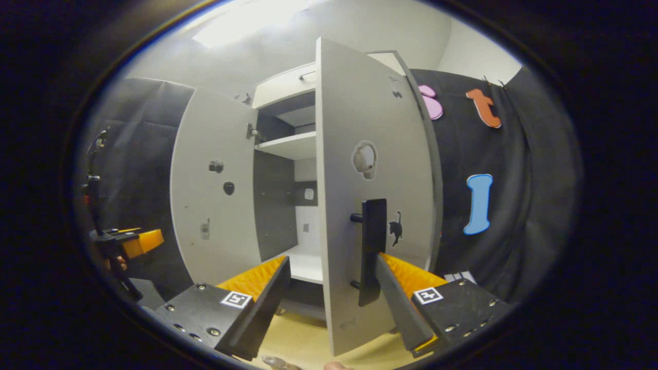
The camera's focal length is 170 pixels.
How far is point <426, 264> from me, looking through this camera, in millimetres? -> 280 mm.
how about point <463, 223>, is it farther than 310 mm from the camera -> Yep.
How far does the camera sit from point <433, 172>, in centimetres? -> 28 cm.
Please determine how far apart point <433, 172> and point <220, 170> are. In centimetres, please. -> 49 cm.
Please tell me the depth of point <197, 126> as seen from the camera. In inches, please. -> 10 in.
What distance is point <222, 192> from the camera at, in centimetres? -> 35 cm.
